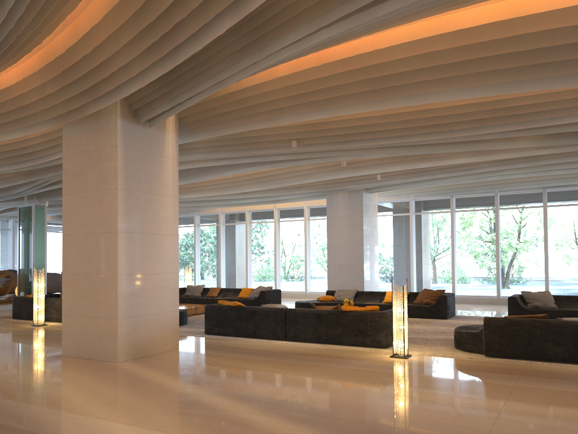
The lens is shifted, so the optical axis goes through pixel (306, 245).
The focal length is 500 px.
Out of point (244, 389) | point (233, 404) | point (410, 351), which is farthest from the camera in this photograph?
point (410, 351)

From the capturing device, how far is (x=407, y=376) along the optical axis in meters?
6.15

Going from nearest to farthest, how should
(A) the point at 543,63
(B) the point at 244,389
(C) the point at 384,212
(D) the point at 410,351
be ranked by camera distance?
(B) the point at 244,389, (A) the point at 543,63, (D) the point at 410,351, (C) the point at 384,212

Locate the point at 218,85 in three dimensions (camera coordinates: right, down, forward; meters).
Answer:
(-1.06, -1.94, 6.06)

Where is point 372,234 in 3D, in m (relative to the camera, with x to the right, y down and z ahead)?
(2.09, -0.35, 15.91)

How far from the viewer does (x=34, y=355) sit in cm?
779

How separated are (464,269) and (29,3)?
14.4 m

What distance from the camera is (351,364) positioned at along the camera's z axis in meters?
6.89

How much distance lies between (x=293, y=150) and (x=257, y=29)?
447 centimetres

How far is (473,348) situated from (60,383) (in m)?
5.63

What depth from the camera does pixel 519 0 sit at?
16.9 feet

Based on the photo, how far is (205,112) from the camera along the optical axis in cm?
805

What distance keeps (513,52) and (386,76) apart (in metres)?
1.52

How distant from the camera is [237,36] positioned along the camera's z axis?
17.0 ft

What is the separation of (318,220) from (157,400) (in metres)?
14.2

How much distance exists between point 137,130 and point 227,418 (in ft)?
15.9

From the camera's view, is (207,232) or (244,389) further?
(207,232)

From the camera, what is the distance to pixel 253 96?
7421 millimetres

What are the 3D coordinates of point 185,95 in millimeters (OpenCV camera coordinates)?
(-1534, -1912, 6381)

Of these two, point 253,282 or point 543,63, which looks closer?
point 543,63

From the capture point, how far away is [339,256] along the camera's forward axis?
1565 cm

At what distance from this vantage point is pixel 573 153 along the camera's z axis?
10526 mm

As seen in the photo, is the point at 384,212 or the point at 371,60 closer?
the point at 371,60
